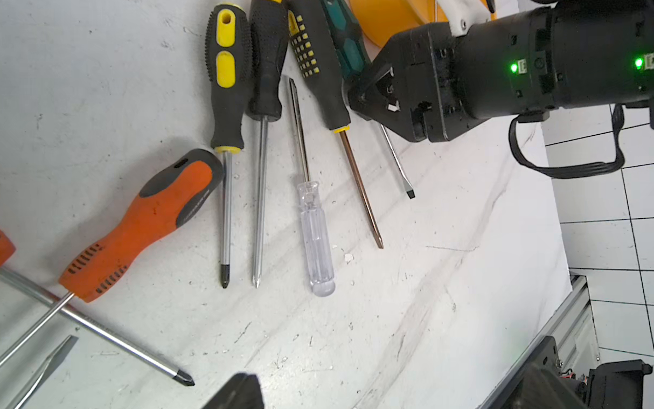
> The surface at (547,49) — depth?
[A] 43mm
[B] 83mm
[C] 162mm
[C]
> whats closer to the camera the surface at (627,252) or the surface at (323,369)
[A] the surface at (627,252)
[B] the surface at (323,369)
[B]
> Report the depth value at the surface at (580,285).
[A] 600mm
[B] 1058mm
[A]
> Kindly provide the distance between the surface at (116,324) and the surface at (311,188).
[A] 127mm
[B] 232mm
[A]
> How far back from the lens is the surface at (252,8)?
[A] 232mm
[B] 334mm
[A]
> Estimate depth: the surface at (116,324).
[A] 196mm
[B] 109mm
[A]
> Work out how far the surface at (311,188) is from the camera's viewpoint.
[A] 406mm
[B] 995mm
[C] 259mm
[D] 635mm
[C]
